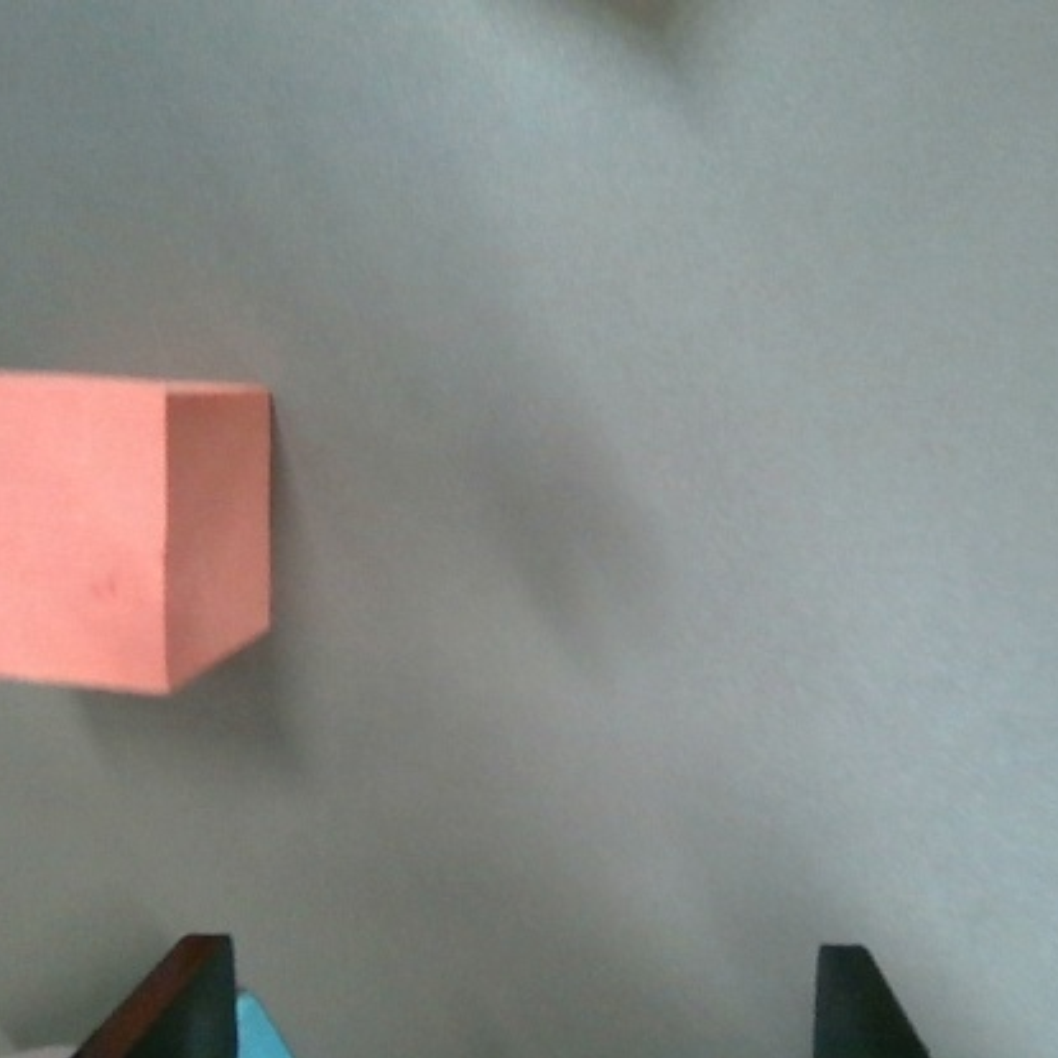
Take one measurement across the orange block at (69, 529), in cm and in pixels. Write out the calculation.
True size: about 6.3 cm
Edge pixels: (64, 684), (75, 375)
Size in pixels = sqrt((75 - 64)^2 + (684 - 375)^2) = 309 px
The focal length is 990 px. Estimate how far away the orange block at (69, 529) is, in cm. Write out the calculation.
Distance from the camera = focal length * true size / size in pixels = 990 * 6.3 / 309 = 20.2 cm
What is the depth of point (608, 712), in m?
0.26
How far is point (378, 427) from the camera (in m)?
0.25
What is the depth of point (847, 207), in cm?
23.4
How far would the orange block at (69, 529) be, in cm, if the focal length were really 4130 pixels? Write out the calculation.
Distance from the camera = focal length * true size / size in pixels = 4130 * 6.3 / 309 = 84.2 cm
